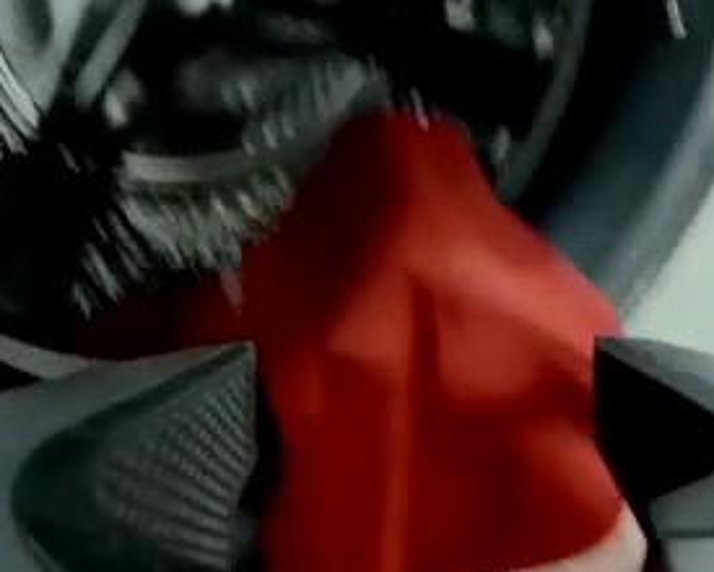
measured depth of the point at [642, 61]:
135 millimetres
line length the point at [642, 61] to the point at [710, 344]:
1447 millimetres
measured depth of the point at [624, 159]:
162 millimetres
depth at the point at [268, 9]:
403 millimetres
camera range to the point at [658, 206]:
160 millimetres
